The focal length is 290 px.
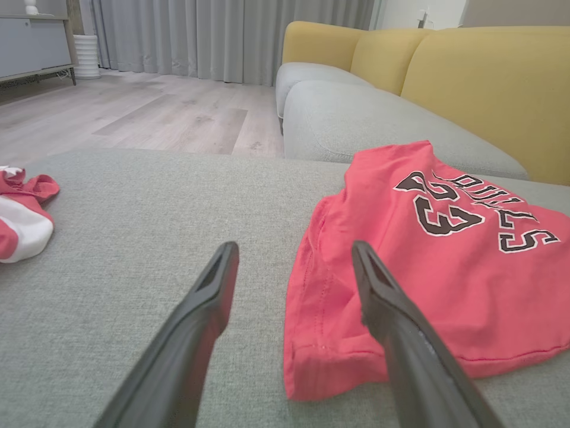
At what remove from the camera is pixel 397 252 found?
225mm

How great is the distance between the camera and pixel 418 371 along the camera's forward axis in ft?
0.192

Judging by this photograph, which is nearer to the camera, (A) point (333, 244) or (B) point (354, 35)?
(A) point (333, 244)

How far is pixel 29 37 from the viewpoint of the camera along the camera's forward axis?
191.6 centimetres

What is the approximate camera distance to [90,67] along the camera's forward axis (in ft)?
8.859

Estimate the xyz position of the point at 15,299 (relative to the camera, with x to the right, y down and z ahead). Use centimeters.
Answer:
(-16.9, 5.3, 17.7)

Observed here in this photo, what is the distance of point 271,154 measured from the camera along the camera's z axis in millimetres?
1519

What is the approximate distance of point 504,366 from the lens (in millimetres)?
161

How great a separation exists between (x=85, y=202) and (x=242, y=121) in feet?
6.047

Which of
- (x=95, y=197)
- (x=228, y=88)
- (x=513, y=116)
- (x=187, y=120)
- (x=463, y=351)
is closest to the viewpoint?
(x=463, y=351)

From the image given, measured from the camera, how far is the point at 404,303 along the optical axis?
0.241 feet

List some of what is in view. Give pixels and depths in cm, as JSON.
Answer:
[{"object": "red garment", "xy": [447, 279], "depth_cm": 21.4}, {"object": "yellow backrest", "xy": [537, 89], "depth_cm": 73.4}]

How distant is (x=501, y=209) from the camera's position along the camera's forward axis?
28.8cm

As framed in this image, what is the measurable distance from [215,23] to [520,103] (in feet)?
10.830

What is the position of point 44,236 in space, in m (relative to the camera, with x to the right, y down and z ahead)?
(-0.182, 0.017, 0.218)

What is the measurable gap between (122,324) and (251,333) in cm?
7.6

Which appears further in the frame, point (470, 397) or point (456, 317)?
point (456, 317)

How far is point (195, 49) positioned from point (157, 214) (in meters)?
3.687
